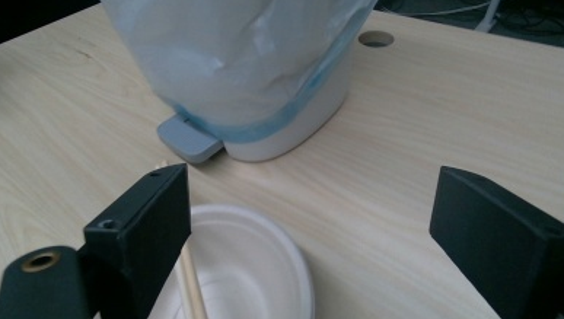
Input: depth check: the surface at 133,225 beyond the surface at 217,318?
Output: No
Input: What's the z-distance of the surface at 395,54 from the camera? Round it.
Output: 41 cm
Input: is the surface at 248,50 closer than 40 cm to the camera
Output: Yes
